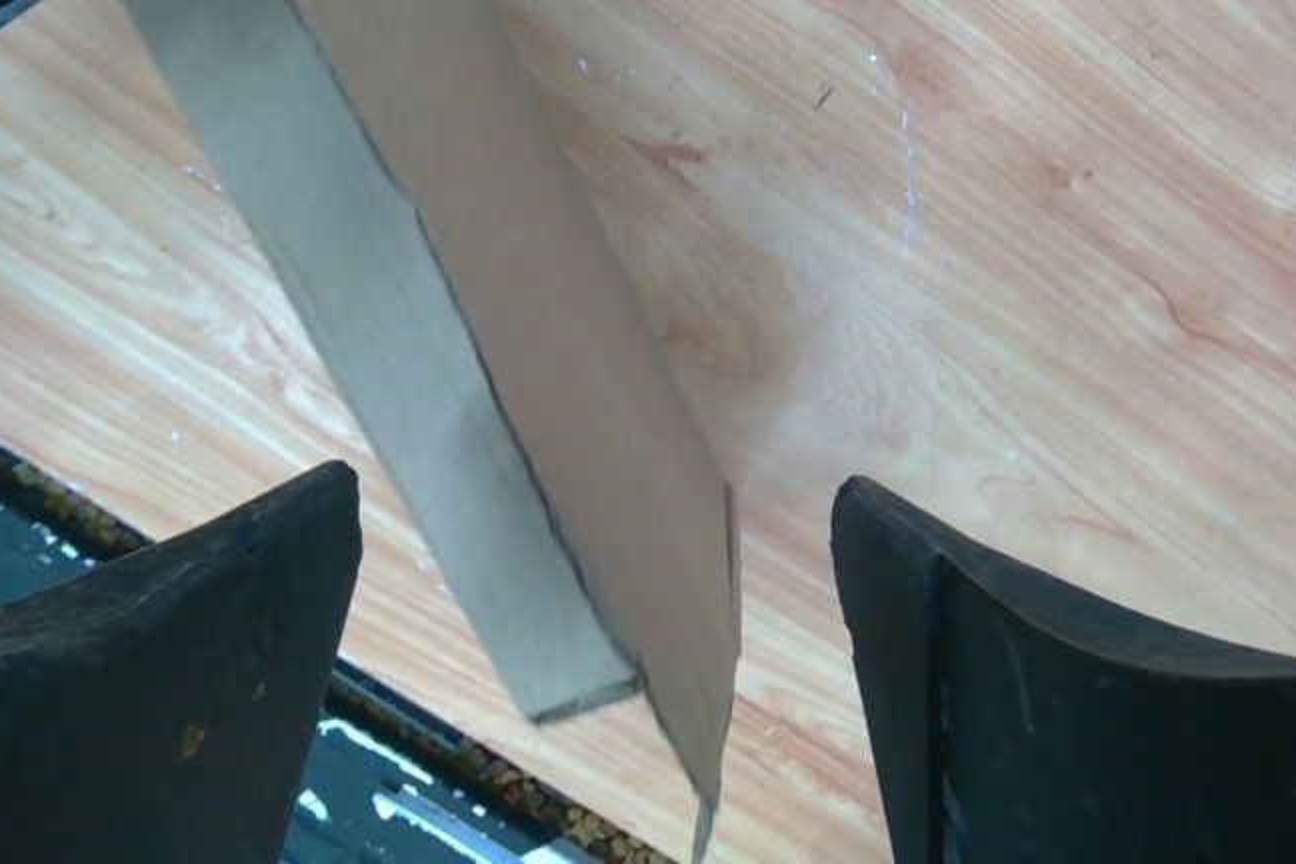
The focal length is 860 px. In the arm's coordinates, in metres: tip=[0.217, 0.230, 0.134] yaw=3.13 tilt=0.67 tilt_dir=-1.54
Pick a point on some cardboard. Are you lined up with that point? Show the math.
Cardboard: pixel (297, 95)
Where the gripper would land if lowered vertically: (628, 356)
Offset right in the picture ≈ -0.058 m
Offset up in the picture ≈ 0.068 m
Picture right, in the arm's axes = (cos(yaw), sin(yaw)) = (cos(3.13), sin(3.13)) = (-1.000, 0.012)
Picture up, in the arm's axes = (-sin(yaw), cos(yaw)) = (-0.012, -1.000)
Move = offset right · picture right + offset up · picture up = -0.058 · (-1.000, 0.012) + 0.068 · (-0.012, -1.000) = (0.057, -0.069) m
New position = tip + move = (0.217, 0.230) + (0.057, -0.069) = (0.274, 0.161) m
Length of the move = √(0.057² + (-0.069)²) = 0.089 m
Lined up (within 0.02 m)? 0.089 ≥ 0.02, so no
